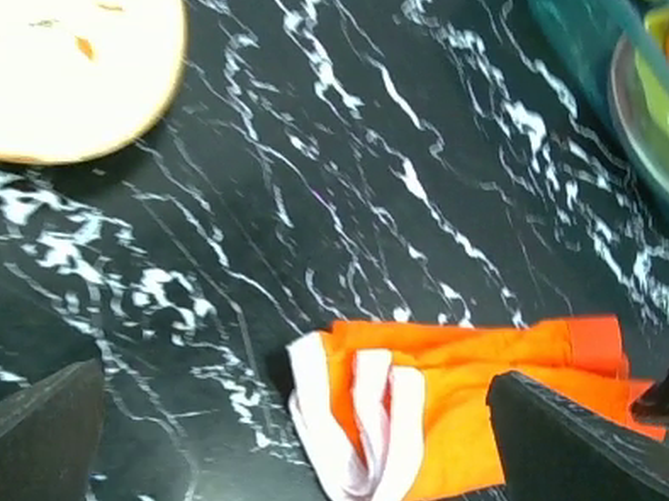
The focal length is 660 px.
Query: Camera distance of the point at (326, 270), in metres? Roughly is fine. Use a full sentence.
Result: Along the camera's viewing axis, the point at (326, 270) is 0.41 metres out.
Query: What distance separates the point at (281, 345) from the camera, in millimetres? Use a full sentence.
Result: The camera is separated from the point at (281, 345) by 379 millimetres.
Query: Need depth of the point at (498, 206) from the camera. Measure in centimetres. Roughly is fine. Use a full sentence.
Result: The point at (498, 206) lies at roughly 48 centimetres from the camera.
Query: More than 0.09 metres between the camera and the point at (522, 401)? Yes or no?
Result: yes
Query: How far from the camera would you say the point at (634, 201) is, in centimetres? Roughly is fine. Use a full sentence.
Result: The distance from the camera to the point at (634, 201) is 53 centimetres.
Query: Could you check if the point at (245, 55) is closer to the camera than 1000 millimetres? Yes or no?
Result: yes
